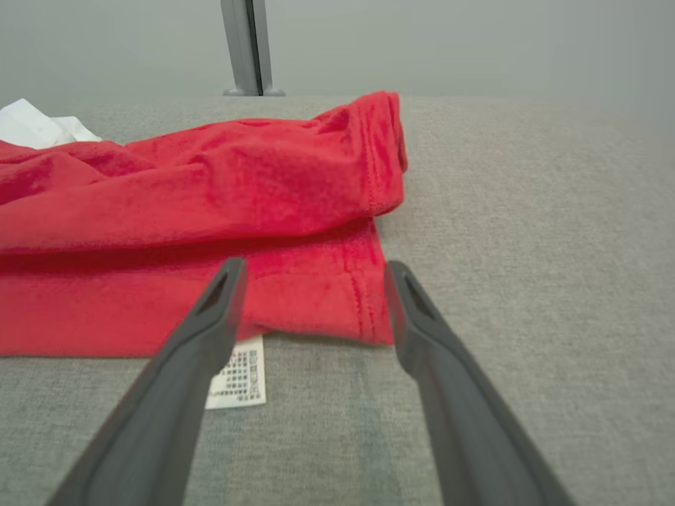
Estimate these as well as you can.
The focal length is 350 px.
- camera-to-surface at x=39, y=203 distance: 143 millimeters
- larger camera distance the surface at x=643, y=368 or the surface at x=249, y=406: the surface at x=643, y=368
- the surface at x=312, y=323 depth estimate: 143 millimeters
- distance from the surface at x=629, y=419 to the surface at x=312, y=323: 132 millimeters
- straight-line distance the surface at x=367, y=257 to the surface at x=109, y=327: 120 millimeters
